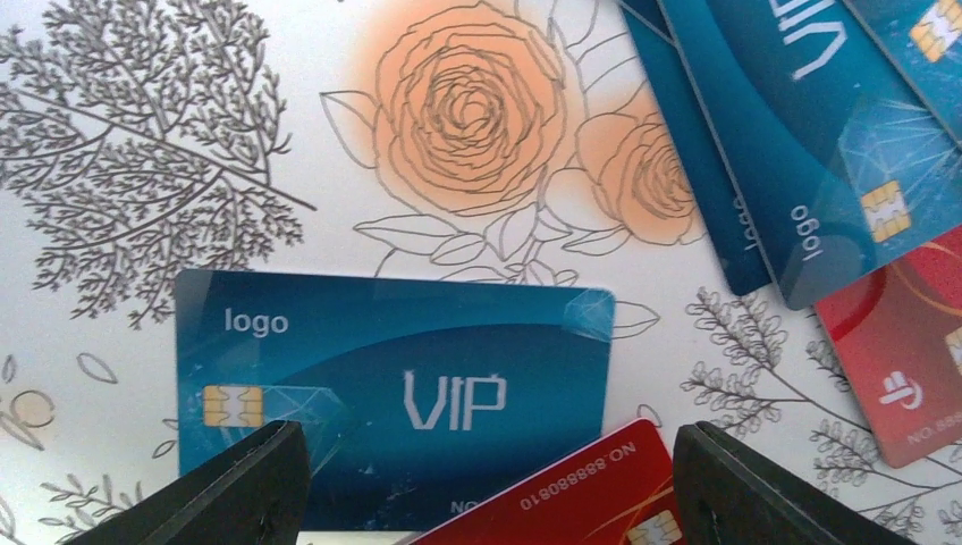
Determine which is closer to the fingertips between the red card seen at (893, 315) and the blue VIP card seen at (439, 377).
The blue VIP card
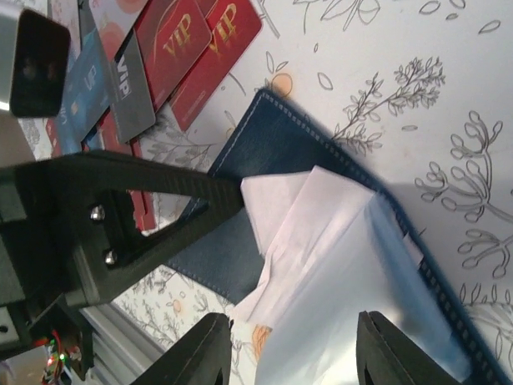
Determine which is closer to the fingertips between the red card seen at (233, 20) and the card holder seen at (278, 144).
The card holder
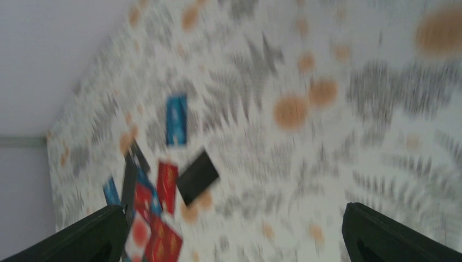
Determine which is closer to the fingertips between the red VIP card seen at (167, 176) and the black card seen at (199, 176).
The black card
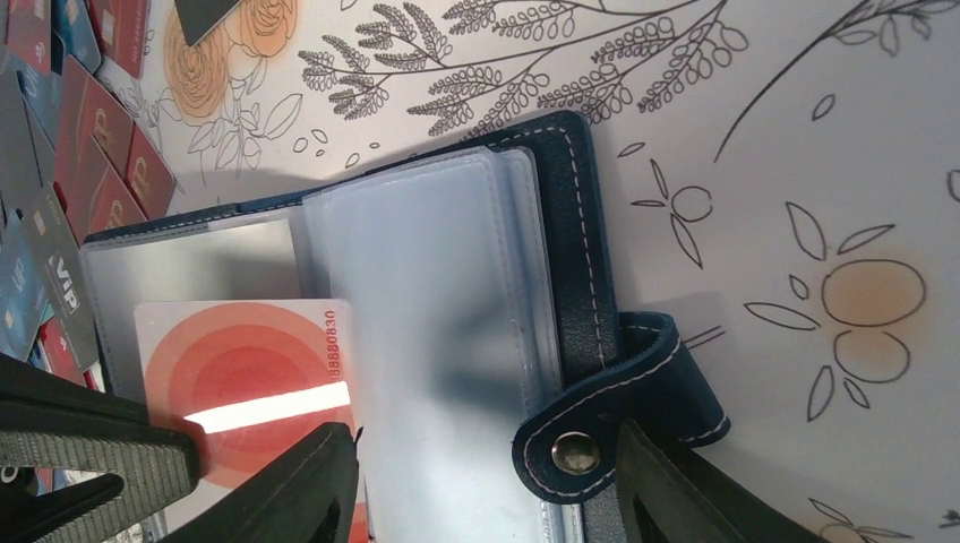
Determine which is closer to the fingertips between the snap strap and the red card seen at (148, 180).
The snap strap
